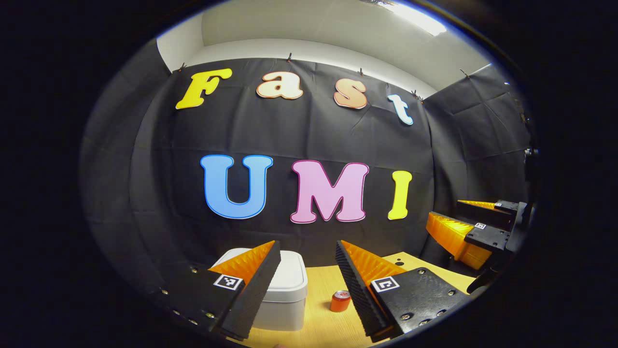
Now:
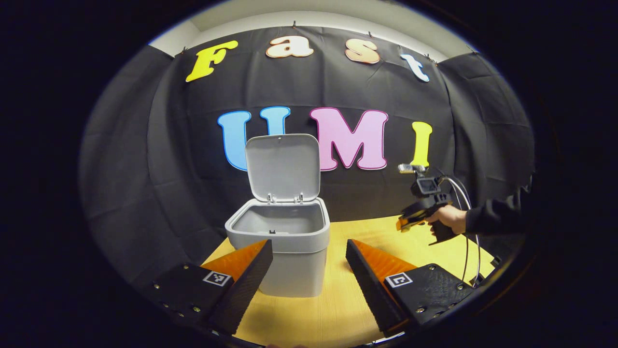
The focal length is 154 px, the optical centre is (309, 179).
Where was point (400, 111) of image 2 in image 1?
[381, 162]
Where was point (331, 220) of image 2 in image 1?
[308, 268]
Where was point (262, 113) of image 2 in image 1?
[245, 161]
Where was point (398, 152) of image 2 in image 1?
[377, 204]
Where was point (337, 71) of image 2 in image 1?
[323, 118]
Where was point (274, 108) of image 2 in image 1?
[257, 157]
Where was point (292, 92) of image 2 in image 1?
[277, 139]
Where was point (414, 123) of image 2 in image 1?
[394, 173]
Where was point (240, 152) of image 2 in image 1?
[220, 198]
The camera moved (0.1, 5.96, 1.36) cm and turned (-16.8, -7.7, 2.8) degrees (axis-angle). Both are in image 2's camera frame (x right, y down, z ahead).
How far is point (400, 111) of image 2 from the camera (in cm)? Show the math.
Same point in image 1: (381, 162)
Lens distortion: too large to triangulate
Depth by eye ≈ 59.0 cm
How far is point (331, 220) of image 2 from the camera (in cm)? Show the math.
Same point in image 1: (308, 268)
Lens distortion: too large to triangulate
Depth by eye ≈ 81.3 cm
